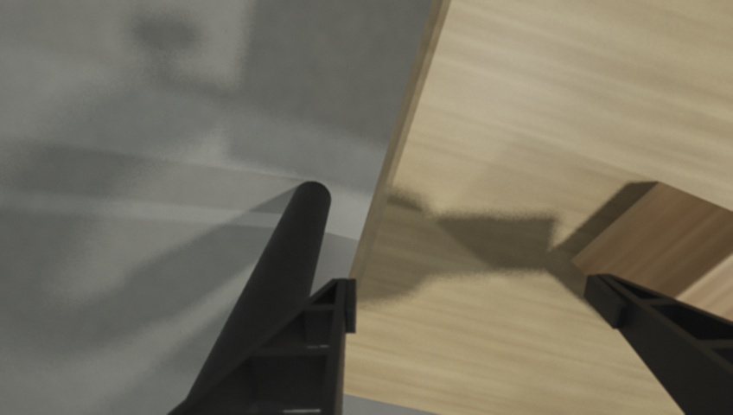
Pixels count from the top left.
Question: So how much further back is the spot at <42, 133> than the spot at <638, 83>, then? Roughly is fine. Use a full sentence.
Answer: Along the optical axis, the spot at <42, 133> is offset behind the spot at <638, 83> by 77 cm.

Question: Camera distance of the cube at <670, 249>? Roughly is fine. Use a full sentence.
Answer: The cube at <670, 249> appears at a camera distance of 11 cm.

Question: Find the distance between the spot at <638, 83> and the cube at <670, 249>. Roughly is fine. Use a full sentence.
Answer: A string stretched from the spot at <638, 83> to the cube at <670, 249> would measure 5 cm.

